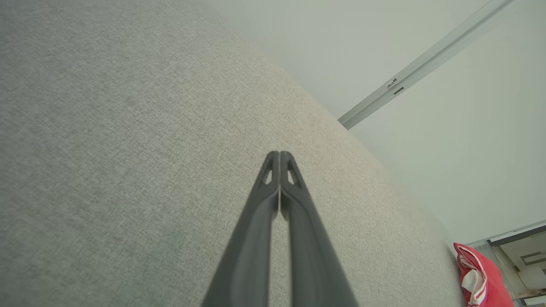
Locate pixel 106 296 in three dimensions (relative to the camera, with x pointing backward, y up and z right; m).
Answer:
(-0.111, -0.086, -0.096)

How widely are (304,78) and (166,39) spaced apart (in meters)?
0.576

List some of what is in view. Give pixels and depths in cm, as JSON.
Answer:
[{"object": "garment", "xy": [482, 277], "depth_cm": 38.4}]

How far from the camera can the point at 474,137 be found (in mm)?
752

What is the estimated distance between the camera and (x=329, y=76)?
28.79 inches

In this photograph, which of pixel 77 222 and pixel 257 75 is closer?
pixel 77 222

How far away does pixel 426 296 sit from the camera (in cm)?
29.5

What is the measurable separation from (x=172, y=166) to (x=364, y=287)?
24.0 cm

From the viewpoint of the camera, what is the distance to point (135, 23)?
0.228 meters

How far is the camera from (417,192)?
0.948 meters

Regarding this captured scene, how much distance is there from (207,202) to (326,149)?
8.81 inches

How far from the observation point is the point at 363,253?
0.250m

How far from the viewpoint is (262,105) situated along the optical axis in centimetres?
28.7

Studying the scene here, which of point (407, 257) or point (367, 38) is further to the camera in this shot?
point (367, 38)

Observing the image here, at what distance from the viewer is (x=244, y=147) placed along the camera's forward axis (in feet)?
0.729

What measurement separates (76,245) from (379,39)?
0.787 meters

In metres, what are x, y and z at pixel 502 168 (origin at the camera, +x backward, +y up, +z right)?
(-0.788, -0.092, 0.919)

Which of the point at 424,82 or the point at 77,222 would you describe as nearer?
the point at 77,222
